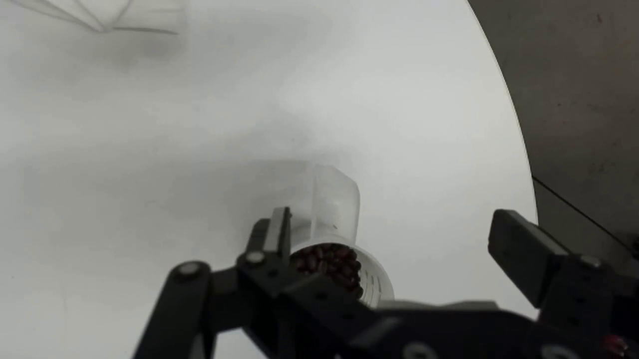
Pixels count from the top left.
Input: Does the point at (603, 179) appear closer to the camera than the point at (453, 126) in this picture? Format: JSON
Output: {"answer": false}
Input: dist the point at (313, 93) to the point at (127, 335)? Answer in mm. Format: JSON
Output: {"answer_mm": 232}
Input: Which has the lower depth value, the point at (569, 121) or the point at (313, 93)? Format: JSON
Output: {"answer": "point at (313, 93)"}
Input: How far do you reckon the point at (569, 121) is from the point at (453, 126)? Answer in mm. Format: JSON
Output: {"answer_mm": 1149}
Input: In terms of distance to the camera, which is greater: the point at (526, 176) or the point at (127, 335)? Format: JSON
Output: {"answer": "point at (526, 176)"}
